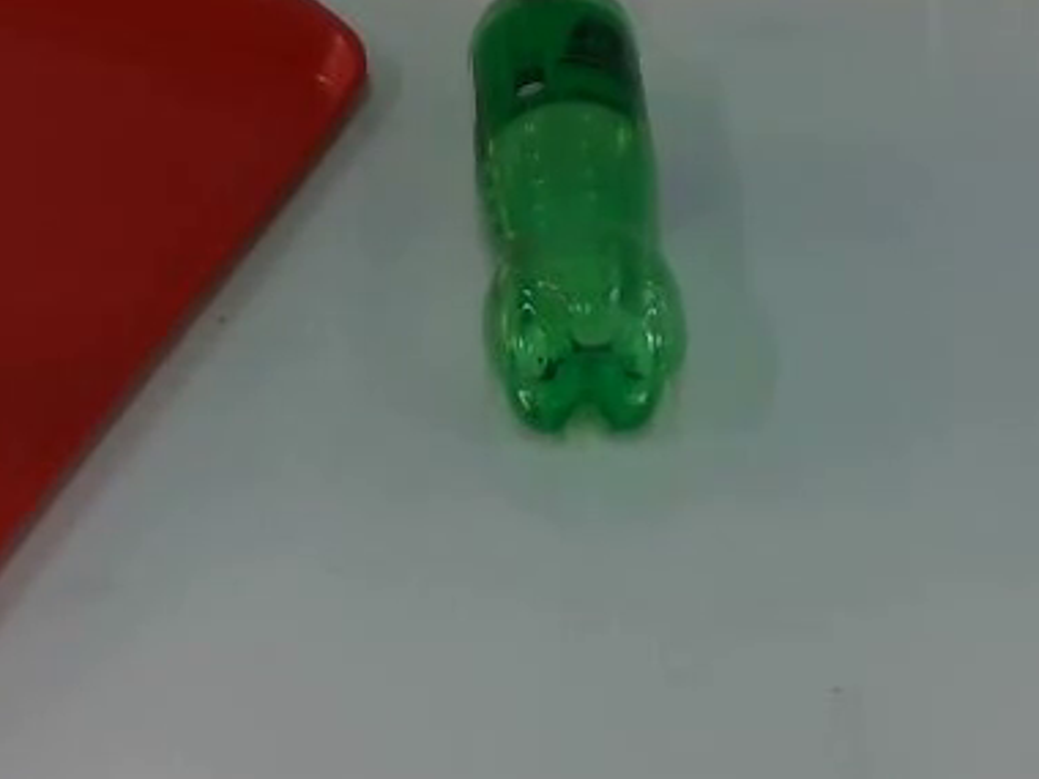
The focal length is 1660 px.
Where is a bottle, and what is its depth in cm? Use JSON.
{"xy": [581, 302], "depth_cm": 47.8}
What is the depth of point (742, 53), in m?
0.638
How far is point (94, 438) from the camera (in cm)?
51.8
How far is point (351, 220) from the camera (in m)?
0.584
